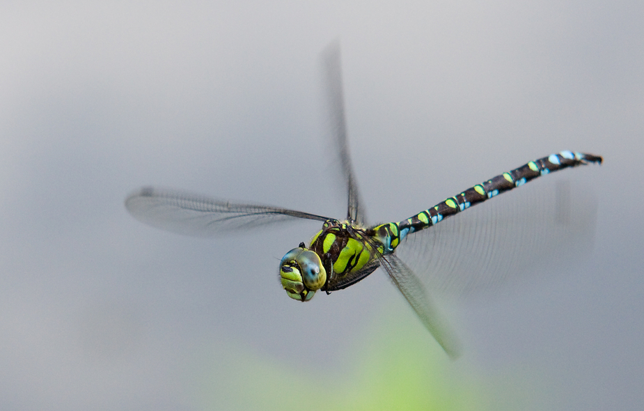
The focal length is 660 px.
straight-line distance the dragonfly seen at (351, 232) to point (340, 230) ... 0.2 centimetres.
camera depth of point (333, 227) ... 11.4 centimetres.
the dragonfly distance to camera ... 11.4 centimetres.
